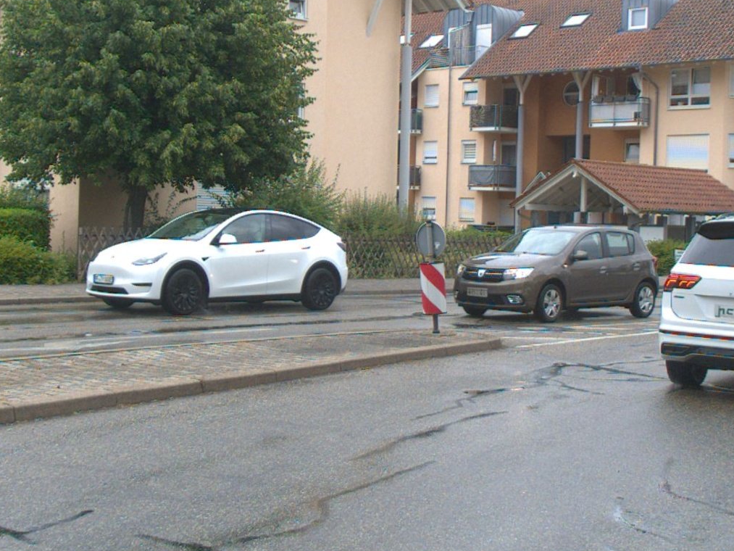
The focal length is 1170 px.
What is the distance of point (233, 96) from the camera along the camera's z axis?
898 inches

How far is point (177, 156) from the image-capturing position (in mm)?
22554

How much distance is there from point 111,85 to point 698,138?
33.5 m

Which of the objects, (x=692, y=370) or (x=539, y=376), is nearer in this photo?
(x=692, y=370)

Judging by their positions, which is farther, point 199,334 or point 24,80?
point 24,80

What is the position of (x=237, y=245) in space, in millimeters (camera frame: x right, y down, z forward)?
(-2077, -453, 18625)

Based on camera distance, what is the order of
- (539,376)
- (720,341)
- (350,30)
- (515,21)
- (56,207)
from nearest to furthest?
(720,341) → (539,376) → (56,207) → (350,30) → (515,21)

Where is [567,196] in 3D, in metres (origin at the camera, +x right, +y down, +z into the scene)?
(6.91, -2.59, 40.63)

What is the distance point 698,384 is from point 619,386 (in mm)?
730

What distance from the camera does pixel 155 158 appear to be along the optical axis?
76.3 ft

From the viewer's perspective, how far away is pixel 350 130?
1384 inches

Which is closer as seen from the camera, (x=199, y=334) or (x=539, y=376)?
(x=539, y=376)

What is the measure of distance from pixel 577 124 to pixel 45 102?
125 ft

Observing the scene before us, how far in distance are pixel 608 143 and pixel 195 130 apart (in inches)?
1392

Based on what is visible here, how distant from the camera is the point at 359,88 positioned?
35334 mm

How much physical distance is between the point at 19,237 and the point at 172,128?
11.9ft

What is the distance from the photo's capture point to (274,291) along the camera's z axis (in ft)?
62.7

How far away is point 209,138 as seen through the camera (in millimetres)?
23165

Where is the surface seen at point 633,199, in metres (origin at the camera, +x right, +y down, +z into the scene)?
(8.38, -2.28, 37.25)

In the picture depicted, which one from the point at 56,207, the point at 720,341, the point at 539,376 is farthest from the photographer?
the point at 56,207

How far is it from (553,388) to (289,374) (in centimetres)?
248

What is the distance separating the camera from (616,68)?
51267mm

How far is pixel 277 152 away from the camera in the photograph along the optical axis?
79.3 feet
